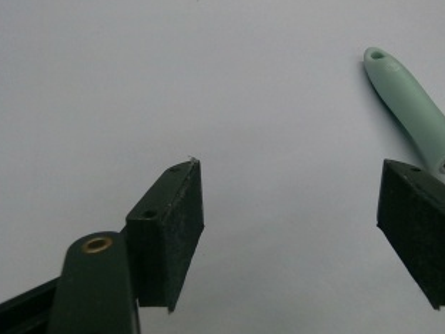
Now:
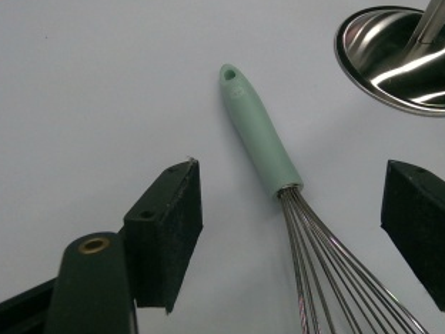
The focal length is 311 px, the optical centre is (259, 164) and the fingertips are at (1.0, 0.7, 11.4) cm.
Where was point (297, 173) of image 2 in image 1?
out of view
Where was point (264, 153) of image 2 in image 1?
[426, 121]
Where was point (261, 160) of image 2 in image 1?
[422, 128]
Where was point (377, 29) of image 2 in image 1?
out of view
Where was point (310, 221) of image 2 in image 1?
out of view
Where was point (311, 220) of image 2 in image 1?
out of view
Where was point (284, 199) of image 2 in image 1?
out of view
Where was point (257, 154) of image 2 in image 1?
[416, 123]
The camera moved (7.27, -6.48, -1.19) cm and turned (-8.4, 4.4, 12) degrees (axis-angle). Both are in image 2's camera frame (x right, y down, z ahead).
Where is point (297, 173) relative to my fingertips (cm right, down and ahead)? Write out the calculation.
In image 1: out of view, so can't triangulate
Estimated depth: about 18.9 cm
Right of the camera = (x - centre x) * depth / focal length = (297 - 259) * 18.9 / 311 = 2.3 cm
Down from the camera = (y - centre y) * depth / focal length = (173 - 164) * 18.9 / 311 = 0.5 cm
From the fingertips = (right, down, depth) - fingertips = (2.3, 0.5, 18.9) - (1.0, 0.7, 11.4) = (1.3, -0.2, 7.5) cm
Between the fingers? no
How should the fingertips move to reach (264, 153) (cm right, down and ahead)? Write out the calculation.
In image 1: (426, 121)
Lens distortion: small
Without the rotation = (426, 121) rotated by (8.4, -4.4, -12) degrees = (385, 44)
Shift in x = 385 - 264 = 121 px
Pixels from centre = 385 - 259 = 126 px
Depth = (focal length * move right - pixels from centre * move ahead) / shift = (311 * 7.27 - 126 * (-1.19)) / 121 = (2260.97 - (-149.94)) / 121 = 2410.91 / 121 = 19.9 cm
Right of the camera = (x - centre x) * depth / focal length = (264 - 259) * 19.9 / 311 = 0.3 cm
Down from the camera = (y - centre y) * depth / focal length = (153 - 164) * 19.9 / 311 = -0.7 cm
From the fingertips = (right, down, depth) - fingertips = (0.3, -0.7, 19.9) - (1.0, 0.7, 11.4) = (-0.7, -1.4, 8.5) cm
Between the fingers? no
